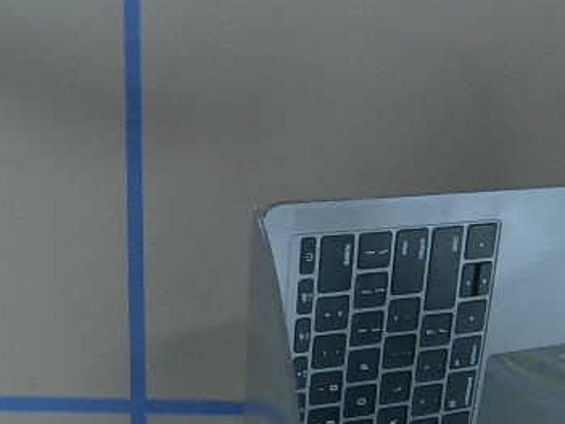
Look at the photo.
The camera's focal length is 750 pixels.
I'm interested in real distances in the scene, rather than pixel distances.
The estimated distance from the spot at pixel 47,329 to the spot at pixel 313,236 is 0.228 m.
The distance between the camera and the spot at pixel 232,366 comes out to 0.469 m.
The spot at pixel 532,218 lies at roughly 0.377 m from the camera.
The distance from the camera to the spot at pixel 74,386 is 0.472 m.
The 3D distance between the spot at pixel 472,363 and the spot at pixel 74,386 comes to 0.250 m.
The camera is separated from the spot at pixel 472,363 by 0.390 m.
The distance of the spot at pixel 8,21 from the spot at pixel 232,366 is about 0.258 m.
